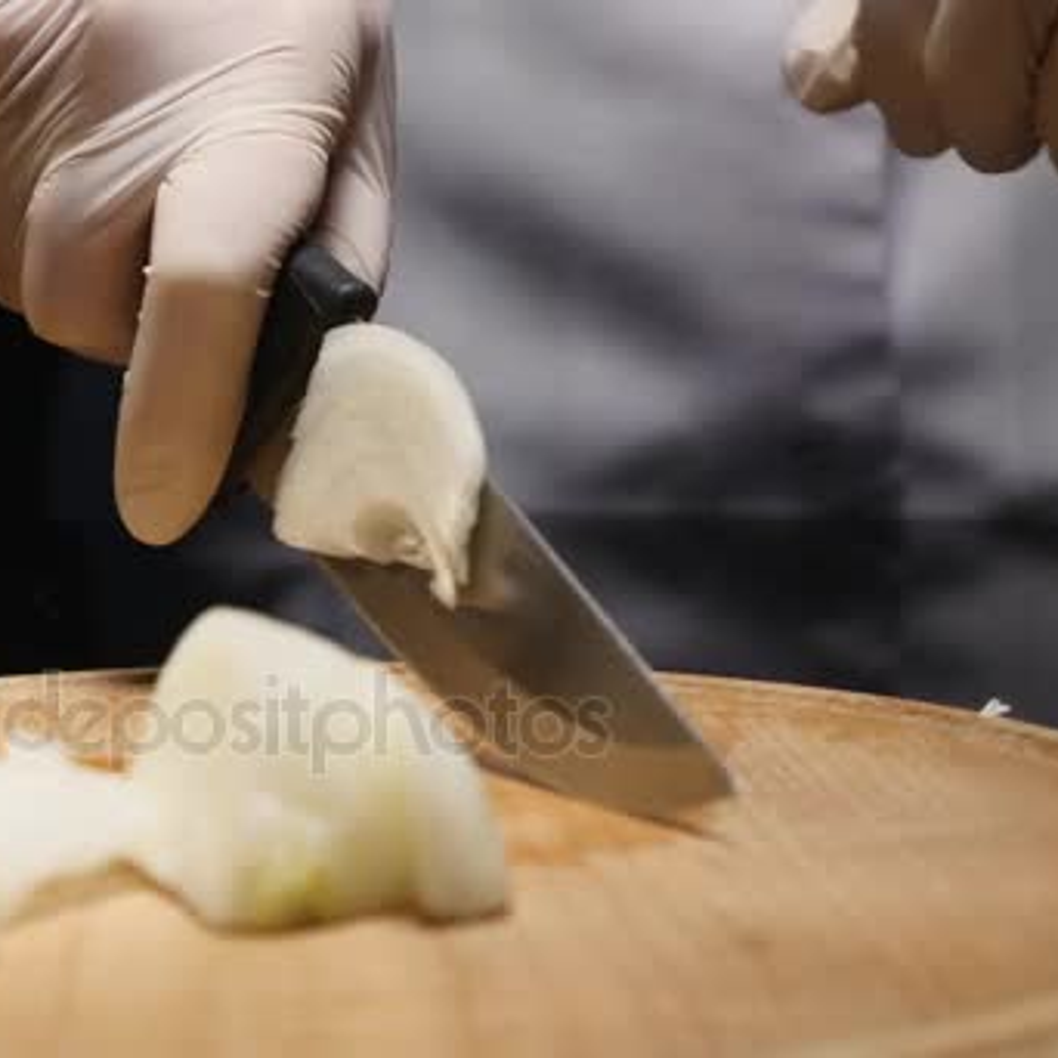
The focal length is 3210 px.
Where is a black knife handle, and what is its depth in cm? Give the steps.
Position in the image: (292, 348)
Edges: (218, 502), (335, 258)
Apparent span = sqrt((335 - 218)**2 + (502 - 258)**2) = 271 px
Real span ~ 6.2 cm
Depth = focal length * real span / apparent span = 3210 * 6.2 / 271 = 73.4 cm
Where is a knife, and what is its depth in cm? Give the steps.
Position in the image: (499, 614)
Edges: (264, 323), (660, 812)
Apparent span = sqrt((660 - 264)**2 + (812 - 323)**2) = 629 px
Real span ~ 13.6 cm
Depth = focal length * real span / apparent span = 3210 * 13.6 / 629 = 69.4 cm
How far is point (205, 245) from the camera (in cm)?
74.1
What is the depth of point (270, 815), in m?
0.606
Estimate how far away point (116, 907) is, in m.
0.616
